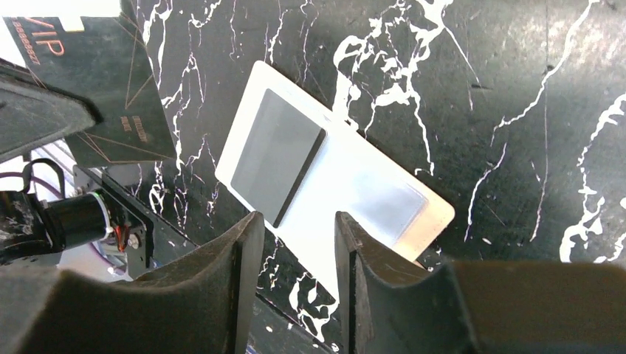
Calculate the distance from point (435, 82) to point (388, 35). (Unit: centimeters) Approximately 3.6 centimetres.
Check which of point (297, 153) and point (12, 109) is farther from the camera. I'd go with point (297, 153).
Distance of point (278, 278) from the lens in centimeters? 25.9 centimetres from the camera.
